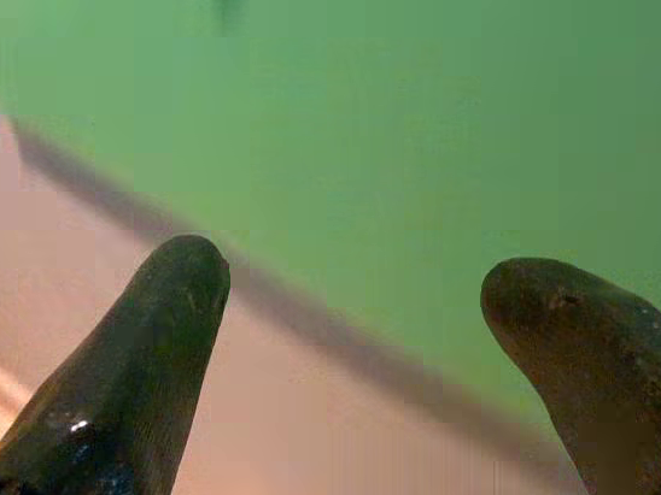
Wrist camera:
**Question:** Point <68, 180> and point <566, 296>: which is further from the camera?
a: point <566, 296>
b: point <68, 180>
**Answer:** b

**Question:** Of point <85, 346> and point <506, 298>, which sits deeper in the scene?
a: point <85, 346>
b: point <506, 298>
**Answer:** b

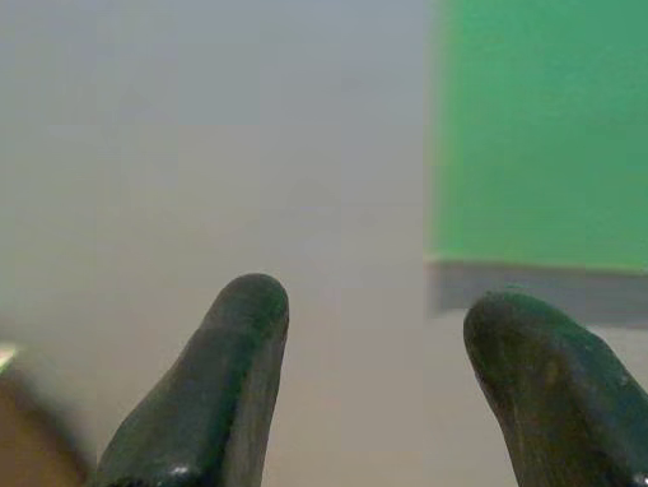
**Question:** Point <542, 43> and point <470, 319>: which is further from the camera?
a: point <470, 319>
b: point <542, 43>
**Answer:** b

**Question:** Of point <553, 430> and point <474, 18>, which sits deeper in the scene?
a: point <553, 430>
b: point <474, 18>
**Answer:** b

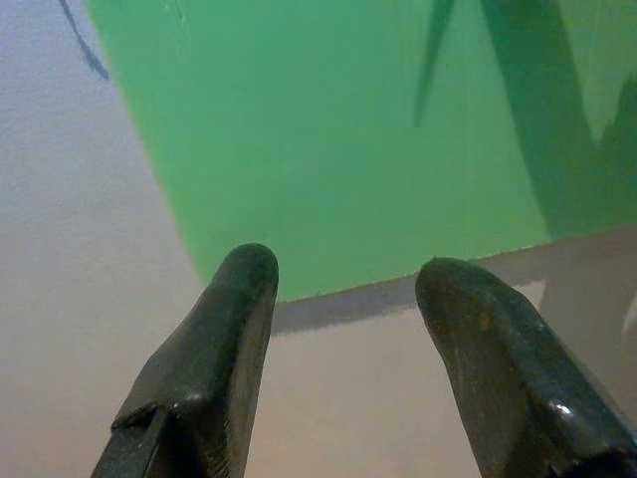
**Question:** Point <516, 342> and point <110, 257>: which is further from the camera?
a: point <516, 342>
b: point <110, 257>
**Answer:** b

